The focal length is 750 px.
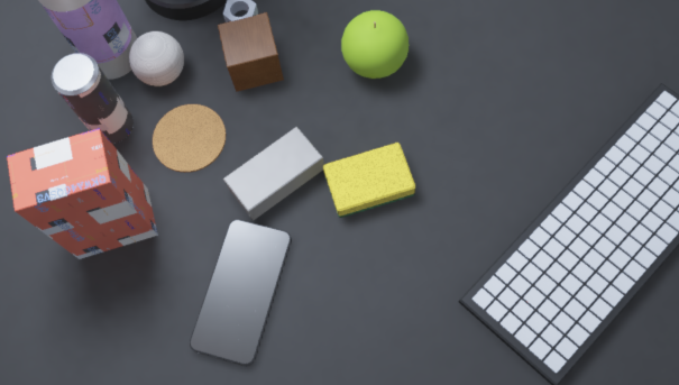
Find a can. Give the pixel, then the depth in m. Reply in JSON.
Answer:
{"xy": [92, 97], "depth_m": 0.818}

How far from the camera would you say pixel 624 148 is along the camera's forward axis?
34.11 inches

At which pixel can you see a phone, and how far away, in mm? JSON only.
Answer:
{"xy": [240, 292], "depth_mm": 839}

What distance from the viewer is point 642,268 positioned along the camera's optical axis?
81.6cm

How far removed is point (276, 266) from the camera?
84.7 centimetres

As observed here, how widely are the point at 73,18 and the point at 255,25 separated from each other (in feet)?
0.686

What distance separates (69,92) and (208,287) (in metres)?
0.262

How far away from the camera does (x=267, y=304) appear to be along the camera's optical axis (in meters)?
0.832

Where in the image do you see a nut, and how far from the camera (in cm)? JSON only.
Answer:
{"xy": [239, 6], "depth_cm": 97.5}

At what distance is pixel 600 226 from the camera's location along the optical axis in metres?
0.835

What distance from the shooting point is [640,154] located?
0.863 meters

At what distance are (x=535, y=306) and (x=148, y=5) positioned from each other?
2.017 ft

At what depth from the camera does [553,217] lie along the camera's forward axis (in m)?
0.845

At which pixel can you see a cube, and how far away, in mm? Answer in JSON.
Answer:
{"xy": [250, 52], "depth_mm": 888}

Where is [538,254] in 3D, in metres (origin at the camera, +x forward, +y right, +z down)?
(0.828, 0.215, 0.067)

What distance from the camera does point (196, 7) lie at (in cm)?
95.7

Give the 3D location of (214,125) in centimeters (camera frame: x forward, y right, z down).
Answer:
(92.0, -15.3, -8.3)
